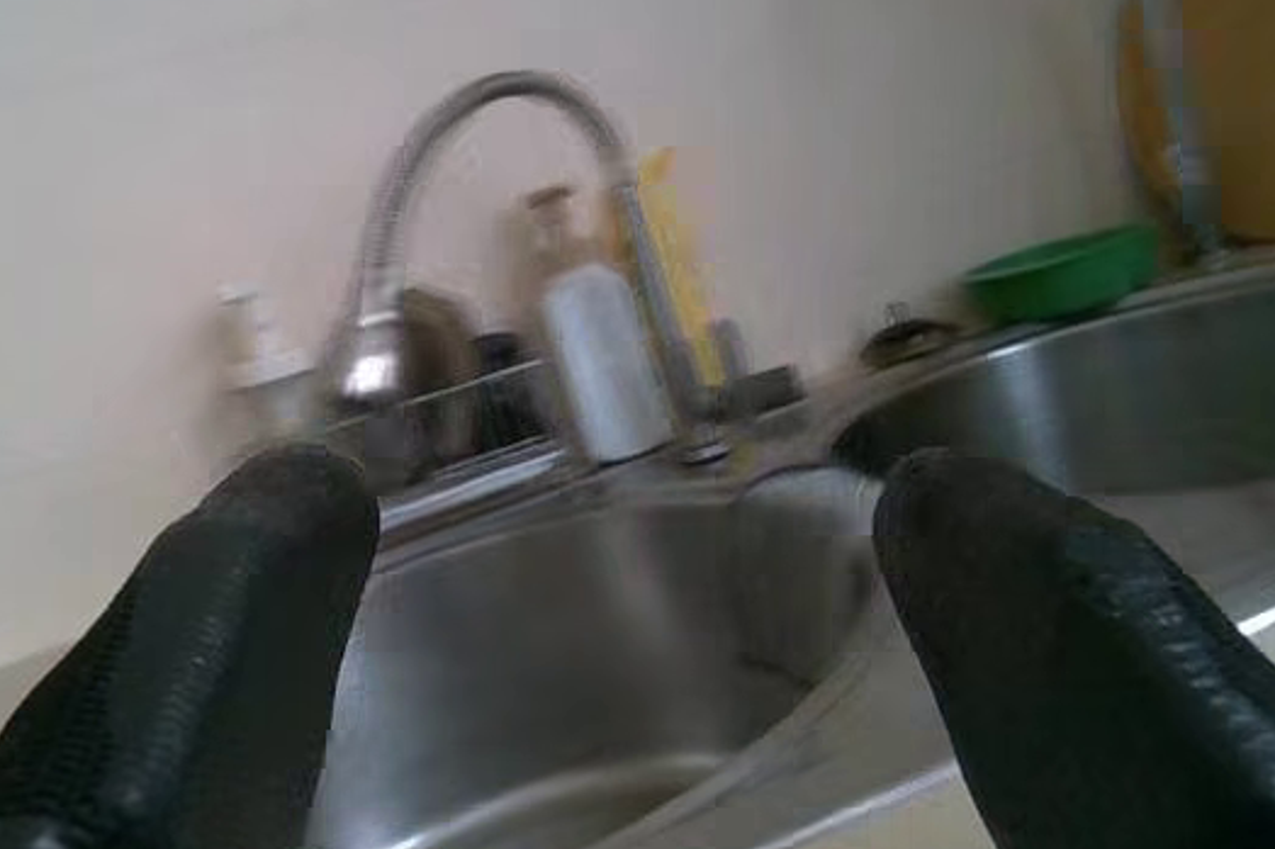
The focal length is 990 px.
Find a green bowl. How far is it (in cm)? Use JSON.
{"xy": [1076, 276], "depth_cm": 67.9}
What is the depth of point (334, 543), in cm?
9.2
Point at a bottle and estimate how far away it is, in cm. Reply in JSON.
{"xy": [594, 332], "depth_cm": 64.9}
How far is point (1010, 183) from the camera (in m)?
0.804
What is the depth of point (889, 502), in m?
0.101
